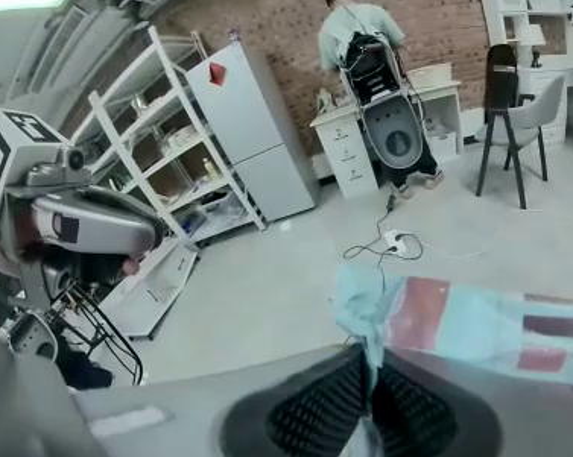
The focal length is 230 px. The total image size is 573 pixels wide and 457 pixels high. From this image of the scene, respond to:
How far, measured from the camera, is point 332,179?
8.344 feet

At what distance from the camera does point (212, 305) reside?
1.83 metres

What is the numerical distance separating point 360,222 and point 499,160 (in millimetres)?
1388

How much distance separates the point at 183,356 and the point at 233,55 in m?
2.15

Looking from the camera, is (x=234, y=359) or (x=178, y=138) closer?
(x=234, y=359)

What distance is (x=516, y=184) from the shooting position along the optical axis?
3.550ft

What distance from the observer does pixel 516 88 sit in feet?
3.59

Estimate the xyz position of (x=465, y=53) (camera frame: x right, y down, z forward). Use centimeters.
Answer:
(152.6, -171.8, 141.5)

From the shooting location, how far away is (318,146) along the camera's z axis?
2.40 meters

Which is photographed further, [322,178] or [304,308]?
[322,178]

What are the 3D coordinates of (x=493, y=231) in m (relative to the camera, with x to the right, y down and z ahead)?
(1.145, 0.010, 0.949)

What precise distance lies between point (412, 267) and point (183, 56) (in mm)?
2841

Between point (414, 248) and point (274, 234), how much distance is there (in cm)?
131.4

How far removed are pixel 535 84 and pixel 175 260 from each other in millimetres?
3547

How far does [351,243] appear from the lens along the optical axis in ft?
5.02

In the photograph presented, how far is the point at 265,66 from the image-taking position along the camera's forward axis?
6.353 feet

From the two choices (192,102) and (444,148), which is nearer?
(444,148)

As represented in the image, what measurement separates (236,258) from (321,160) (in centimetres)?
134.6

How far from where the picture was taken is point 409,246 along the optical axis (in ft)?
4.01

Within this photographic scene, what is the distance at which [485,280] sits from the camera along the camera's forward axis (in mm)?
790

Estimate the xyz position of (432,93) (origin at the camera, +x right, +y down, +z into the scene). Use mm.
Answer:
(1007, -1043, 1331)
